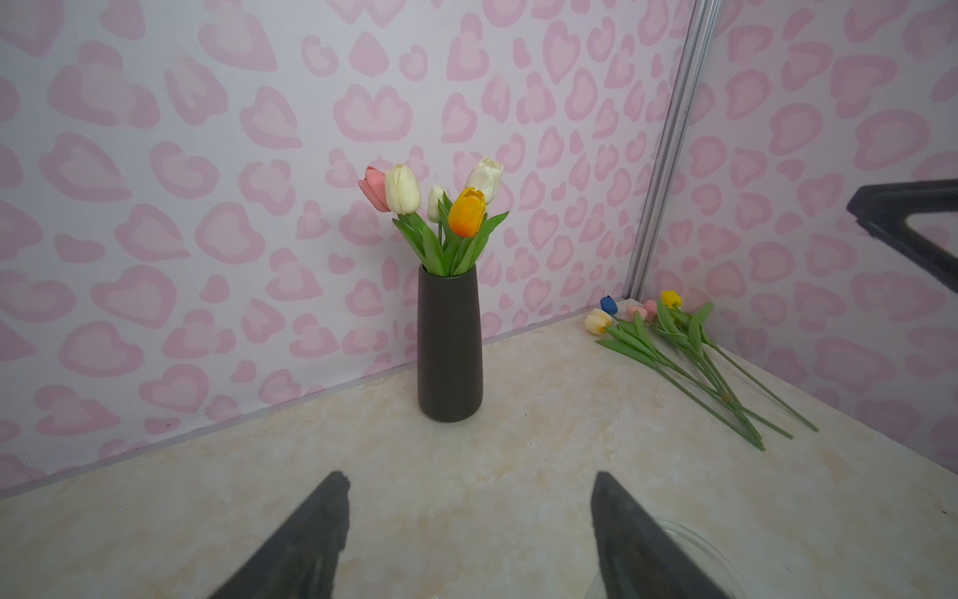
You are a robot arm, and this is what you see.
The displacement taking the cream tulip at (404, 198) to the black vase at (450, 327), expressed in the camera's left/right, up/down and forward/back, is 4.1 centimetres to the right, 12.5 centimetres down and 8.5 centimetres forward.
Sliding the black vase at (450, 327) over to the orange tulip at (467, 213) would move it in the image in this vertical direction: up.
